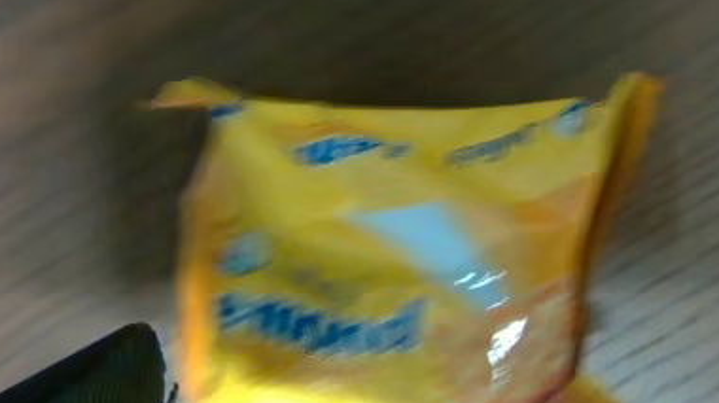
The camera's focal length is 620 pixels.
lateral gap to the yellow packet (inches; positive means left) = +0.3
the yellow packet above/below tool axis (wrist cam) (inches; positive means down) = -1.0
